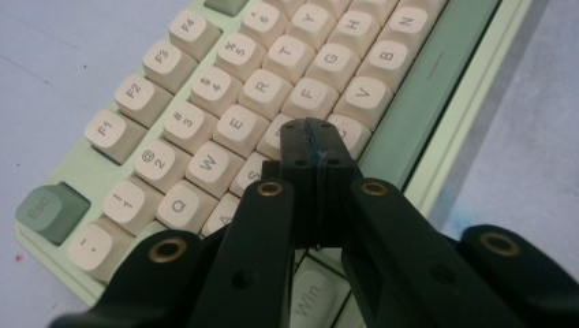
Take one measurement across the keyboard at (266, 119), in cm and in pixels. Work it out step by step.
Physical span ≈ 19.3 cm
Endpoints: (48, 178), (501, 57)
Span in pixels = √((501 − 48)² + (178 − 57)²) = 469 px
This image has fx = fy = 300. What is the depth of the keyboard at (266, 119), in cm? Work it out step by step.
Depth = focal length × physical span / span in pixels = 300 × 19.3 / 469 = 12.3 cm
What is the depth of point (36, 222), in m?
0.11
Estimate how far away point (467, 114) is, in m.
0.11
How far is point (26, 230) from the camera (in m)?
0.12
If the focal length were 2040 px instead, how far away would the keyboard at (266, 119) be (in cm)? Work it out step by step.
Depth = focal length × physical span / span in pixels = 2040 × 19.3 / 469 = 83.9 cm
